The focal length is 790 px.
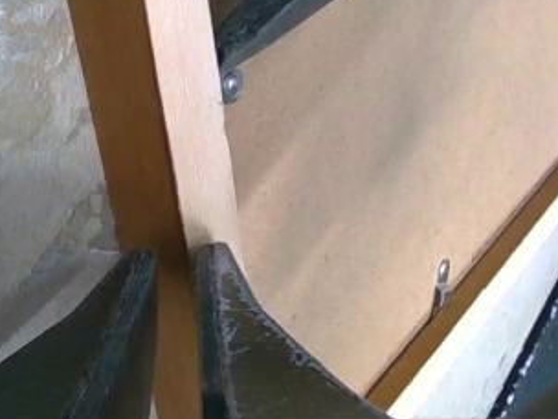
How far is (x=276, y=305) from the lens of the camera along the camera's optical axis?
0.199 m

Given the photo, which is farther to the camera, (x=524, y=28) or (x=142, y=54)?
(x=524, y=28)

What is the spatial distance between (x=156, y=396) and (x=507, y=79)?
6.80 inches

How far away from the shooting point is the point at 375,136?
8.46 inches

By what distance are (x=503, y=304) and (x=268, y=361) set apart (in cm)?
29.9

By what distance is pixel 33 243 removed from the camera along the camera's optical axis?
141 millimetres

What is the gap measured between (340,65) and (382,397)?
110 mm

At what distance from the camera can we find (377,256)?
235mm

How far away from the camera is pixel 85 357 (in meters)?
0.091

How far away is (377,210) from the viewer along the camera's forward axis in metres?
0.227

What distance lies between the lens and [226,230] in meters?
0.154

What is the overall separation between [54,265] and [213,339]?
0.194 ft

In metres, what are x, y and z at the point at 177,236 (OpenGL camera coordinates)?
(-0.019, -0.005, -0.147)

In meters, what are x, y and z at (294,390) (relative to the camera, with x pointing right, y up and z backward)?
(0.001, -0.018, -0.084)

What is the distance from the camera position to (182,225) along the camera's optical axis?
14.4 cm

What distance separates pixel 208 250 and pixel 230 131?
0.035 meters

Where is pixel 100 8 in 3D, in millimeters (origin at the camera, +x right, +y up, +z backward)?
(-30, 34, -128)

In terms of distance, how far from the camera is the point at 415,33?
219 mm
